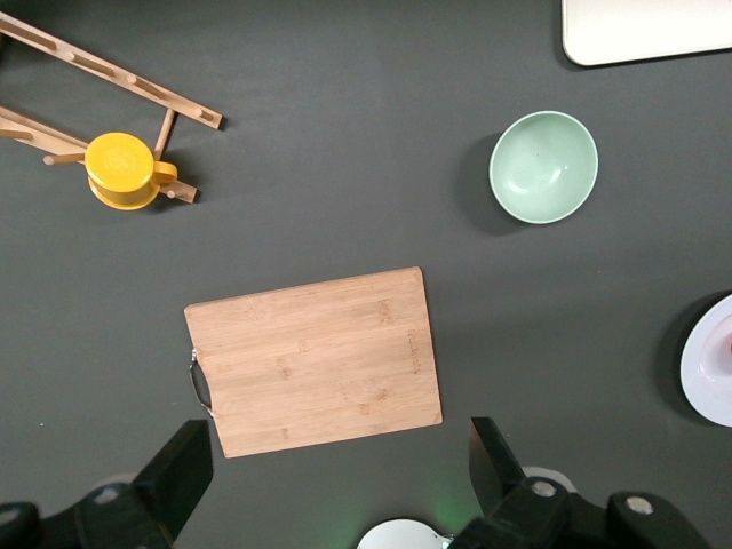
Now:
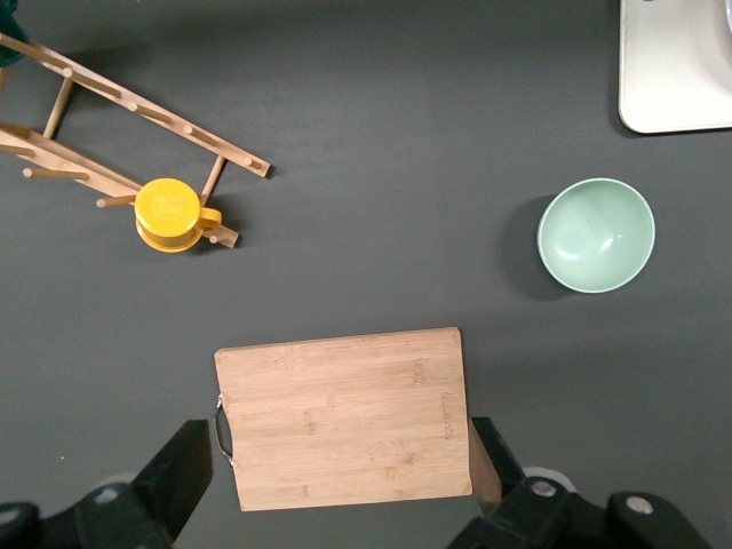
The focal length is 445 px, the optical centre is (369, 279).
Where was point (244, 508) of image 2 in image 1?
[227, 455]
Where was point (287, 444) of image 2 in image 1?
[264, 391]
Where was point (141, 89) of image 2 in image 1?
[77, 41]
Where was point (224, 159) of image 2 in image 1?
[174, 112]
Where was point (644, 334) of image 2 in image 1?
[593, 261]
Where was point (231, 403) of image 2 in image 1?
[205, 356]
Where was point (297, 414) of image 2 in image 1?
[271, 362]
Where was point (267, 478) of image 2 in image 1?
[247, 425]
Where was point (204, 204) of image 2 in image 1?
[158, 158]
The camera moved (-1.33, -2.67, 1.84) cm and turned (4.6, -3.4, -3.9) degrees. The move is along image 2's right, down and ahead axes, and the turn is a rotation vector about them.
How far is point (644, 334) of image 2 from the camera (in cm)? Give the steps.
Same point in image 1: (593, 261)
Lens distortion: small
With the camera's turn undone = (593, 261) rotated by (-4.6, 3.4, 3.9) degrees = (627, 313)
Shift in y = 313 − 334 = -21 px
Pixels from centre = 313 − 279 = 34 px
Depth = (focal length × move down − pixels from centre × move ahead) ÷ shift = (445 × (-2.67) − 34 × 1.84) ÷ (-21) = (-1188.15 − 62.56) ÷ (-21) = -1250.71 ÷ (-21) = 59.6 cm
